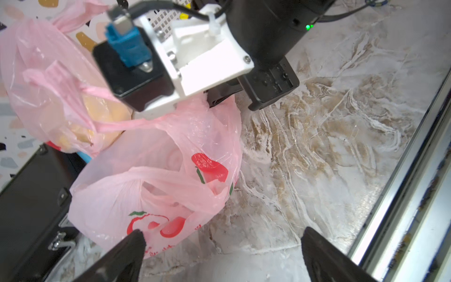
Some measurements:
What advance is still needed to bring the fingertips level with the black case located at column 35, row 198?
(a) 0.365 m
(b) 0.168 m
b
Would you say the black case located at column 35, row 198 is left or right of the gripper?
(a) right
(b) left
b
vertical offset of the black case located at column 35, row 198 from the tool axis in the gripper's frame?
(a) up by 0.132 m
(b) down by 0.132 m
b
